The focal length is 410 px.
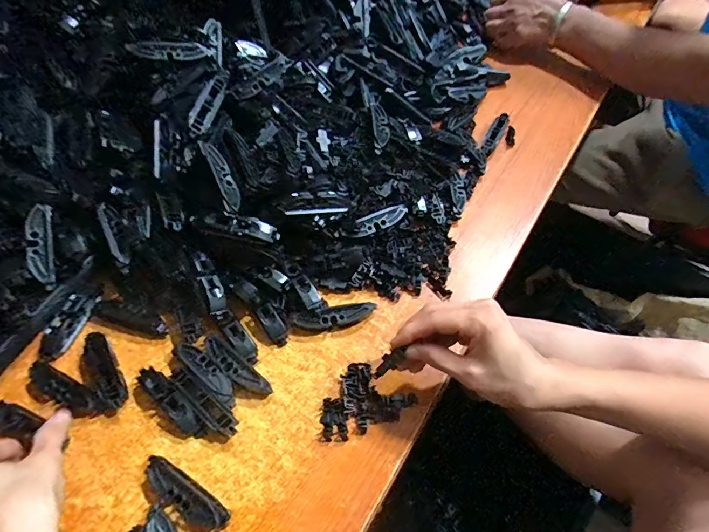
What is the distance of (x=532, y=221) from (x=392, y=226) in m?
0.168

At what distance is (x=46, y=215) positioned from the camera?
0.421 meters

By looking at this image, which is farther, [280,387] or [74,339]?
[74,339]

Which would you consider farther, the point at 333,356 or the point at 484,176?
the point at 484,176

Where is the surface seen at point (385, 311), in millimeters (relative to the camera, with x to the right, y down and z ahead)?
(32, 45, 414)

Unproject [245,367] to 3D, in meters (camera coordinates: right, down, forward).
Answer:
(-0.095, 0.089, 0.377)

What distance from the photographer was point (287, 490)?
33.5 centimetres

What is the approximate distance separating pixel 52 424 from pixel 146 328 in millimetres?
100

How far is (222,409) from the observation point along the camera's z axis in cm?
36.1

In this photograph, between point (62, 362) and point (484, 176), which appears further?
point (484, 176)

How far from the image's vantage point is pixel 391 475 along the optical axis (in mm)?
332

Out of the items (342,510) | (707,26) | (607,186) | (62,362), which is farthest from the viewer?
(707,26)

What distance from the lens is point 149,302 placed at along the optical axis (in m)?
0.420

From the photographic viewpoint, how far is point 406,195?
44.2 centimetres

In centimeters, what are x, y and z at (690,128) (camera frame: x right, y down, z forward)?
(54.6, -22.4, 62.1)

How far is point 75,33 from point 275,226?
0.311 meters

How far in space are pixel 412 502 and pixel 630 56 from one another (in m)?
0.737

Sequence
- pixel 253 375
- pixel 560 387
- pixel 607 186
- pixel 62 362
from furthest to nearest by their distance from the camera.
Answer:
pixel 607 186 → pixel 62 362 → pixel 253 375 → pixel 560 387

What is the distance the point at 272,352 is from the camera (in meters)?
0.401

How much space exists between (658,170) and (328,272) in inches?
23.89

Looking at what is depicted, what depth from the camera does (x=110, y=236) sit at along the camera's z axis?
1.379 feet

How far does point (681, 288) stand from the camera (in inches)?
30.99

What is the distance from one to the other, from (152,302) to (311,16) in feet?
1.402
